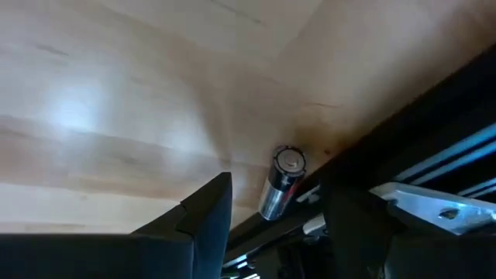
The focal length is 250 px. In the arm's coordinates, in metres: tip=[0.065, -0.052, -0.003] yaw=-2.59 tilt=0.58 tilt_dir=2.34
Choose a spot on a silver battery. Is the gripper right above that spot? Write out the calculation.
Silver battery: pixel (280, 184)
Where the gripper would land: (275, 185)
Error right in the image ~ 0.002 m
Error up in the image ~ 0.003 m
Image right, in the arm's axes = (cos(yaw), sin(yaw)) = (cos(-2.59), sin(-2.59)) = (-0.852, -0.524)
Image up, in the arm's axes = (-sin(yaw), cos(yaw)) = (0.524, -0.852)
Move = error right * image right + error up * image up = 0.002 * (-0.852, -0.524) + 0.003 * (0.524, -0.852) = (0.000, -0.004) m
Target = tip + move = (0.065, -0.052) + (0.000, -0.004) = (0.065, -0.056) m
Distance to move = sqrt(0.000**2 + (-0.004)**2) = 0.004 m
Lined up (within 0.02 m)? 0.004 < 0.02, so yes
